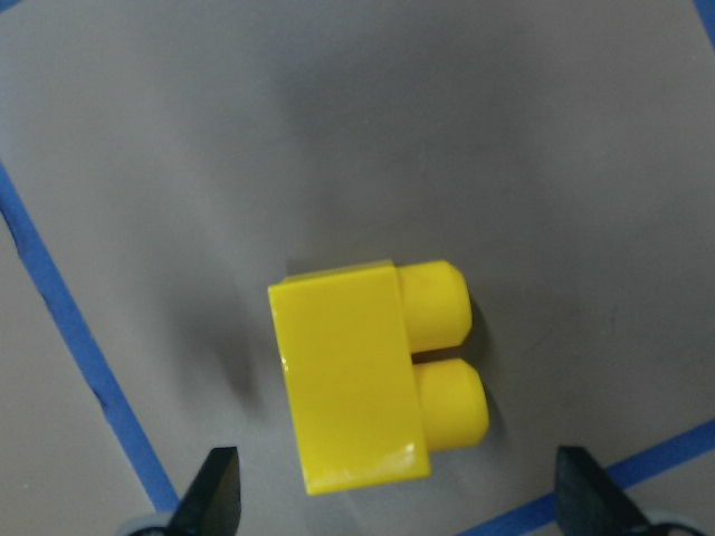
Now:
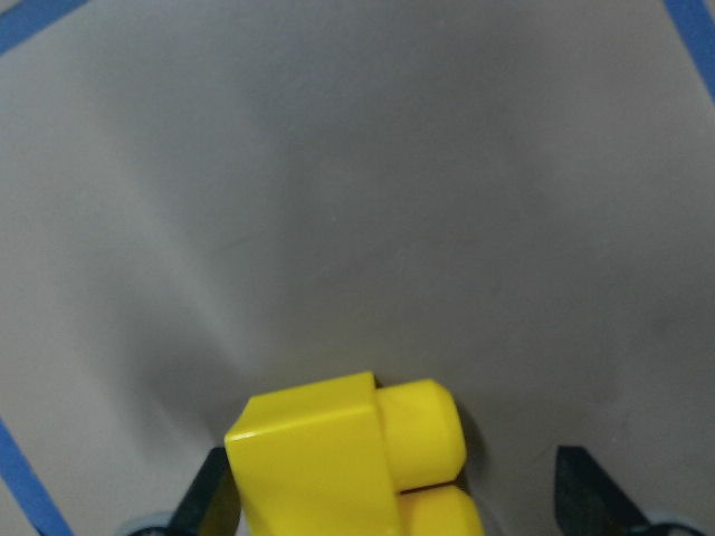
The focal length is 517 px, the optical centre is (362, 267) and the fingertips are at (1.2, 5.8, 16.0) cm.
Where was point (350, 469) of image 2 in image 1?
[373, 325]
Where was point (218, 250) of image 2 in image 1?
[245, 155]
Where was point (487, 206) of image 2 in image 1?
[501, 118]
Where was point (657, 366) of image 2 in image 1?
[643, 269]
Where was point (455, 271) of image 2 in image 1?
[469, 174]
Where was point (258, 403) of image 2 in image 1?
[294, 276]
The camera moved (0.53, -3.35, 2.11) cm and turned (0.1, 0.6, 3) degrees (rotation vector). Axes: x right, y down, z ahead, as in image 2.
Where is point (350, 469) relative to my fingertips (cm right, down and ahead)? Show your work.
In image 1: (373, 325)
Lens distortion: small
Corrected for the turn = (373, 325) rotated by (-0.1, -0.6, -3) degrees = (371, 325)
Disparity in y = 325 - 469 = -144 px
Pixels from centre = 325 - 267 = 58 px
Depth = (focal length × move down - pixels from centre × move ahead) / disparity = (517 × (-3.35) - 58 × 2.11) / (-144) = (-1731.95 - 122.38) / (-144) = -1854.33 / (-144) = 12.9 cm
Right of the camera = (x - centre x) × depth / focal length = (350 - 362) × 12.9 / 517 = -0.3 cm
Down from the camera = (y - centre y) × depth / focal length = (469 - 267) × 12.9 / 517 = 5.0 cm
Offset = (right, down, depth) - fingertips = (-0.3, 5.0, 12.9) - (1.2, 5.8, 16.0) = (-1.5, -0.8, -3.1) cm
Would closing now pinch that exact spot? maybe
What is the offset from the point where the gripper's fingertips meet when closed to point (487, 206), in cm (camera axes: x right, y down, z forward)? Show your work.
In image 1: (501, 118)
Lens distortion: small
Corrected for the turn = (501, 118) rotated by (-0.1, -0.6, -3) degrees = (487, 112)
Disparity in y = 112 - 206 = -94 px
Pixels from centre = 112 - 267 = -155 px
Depth = (focal length × move down - pixels from centre × move ahead) / disparity = (517 × (-3.35) - (-155) × 2.11) / (-94) = (-1731.95 - (-327.05)) / (-94) = -1404.9 / (-94) = 14.9 cm
Right of the camera = (x - centre x) × depth / focal length = (487 - 362) × 14.9 / 517 = 3.6 cm
Down from the camera = (y - centre y) × depth / focal length = (206 - 267) × 14.9 / 517 = -1.8 cm
Offset = (right, down, depth) - fingertips = (3.6, -1.8, 14.9) - (1.2, 5.8, 16.0) = (2.4, -7.6, -1.1) cm
Would closing now pinch that exact spot? no
